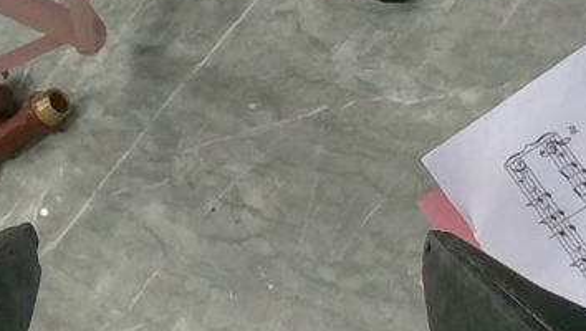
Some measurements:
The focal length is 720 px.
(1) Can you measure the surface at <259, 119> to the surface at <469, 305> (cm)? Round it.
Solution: 27 centimeters or so.
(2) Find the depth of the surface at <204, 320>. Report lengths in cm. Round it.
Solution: It's 37 centimeters away.
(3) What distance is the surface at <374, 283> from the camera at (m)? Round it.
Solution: Approximately 0.32 meters.
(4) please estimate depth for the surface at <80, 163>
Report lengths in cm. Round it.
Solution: Looks like 45 centimeters.
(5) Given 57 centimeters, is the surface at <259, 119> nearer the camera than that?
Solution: Yes.
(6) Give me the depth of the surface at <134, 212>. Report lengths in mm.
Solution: About 414 millimeters.
